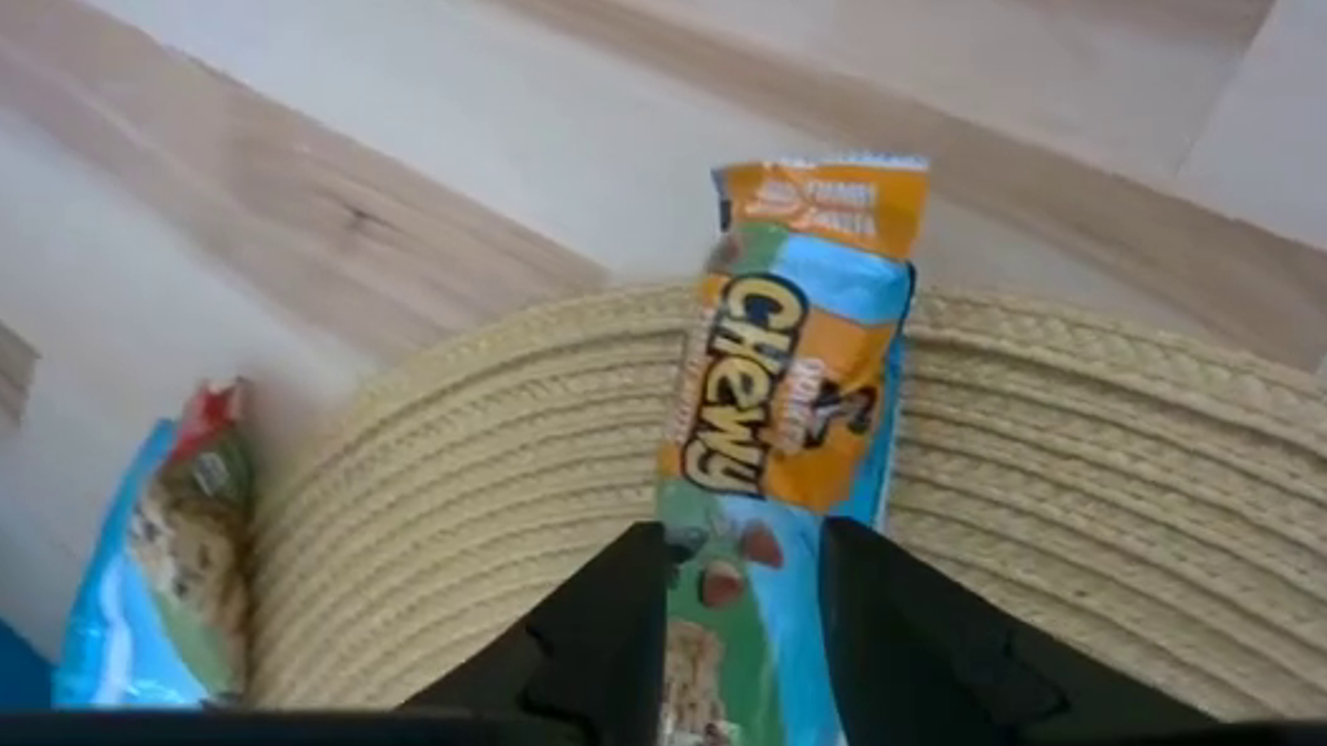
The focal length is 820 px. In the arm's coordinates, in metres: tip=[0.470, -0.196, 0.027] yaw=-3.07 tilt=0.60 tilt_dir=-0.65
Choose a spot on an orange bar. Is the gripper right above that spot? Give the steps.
Orange bar: at (774, 436)
Spot straight below the gripper: (749, 561)
Error right in the picture ~ 0.007 m
Error up in the picture ~ 0.017 m
Picture right, in the arm's axes = (cos(yaw), sin(yaw)) = (cos(-3.07), sin(-3.07)) = (-0.997, -0.072)
Picture up, in the arm's axes = (-sin(yaw), cos(yaw)) = (0.072, -0.997)
Move = error right * picture right + error up * picture up = 0.007 * (-0.997, -0.072) + 0.017 * (0.072, -0.997) = (-0.006, -0.017) m
Target = tip + move = (0.470, -0.196) + (-0.006, -0.017) = (0.464, -0.213) m
Distance to move = sqrt((-0.006)**2 + (-0.017)**2) = 0.018 m
Lined up (within 0.02 m)? 0.018 < 0.02, so yes
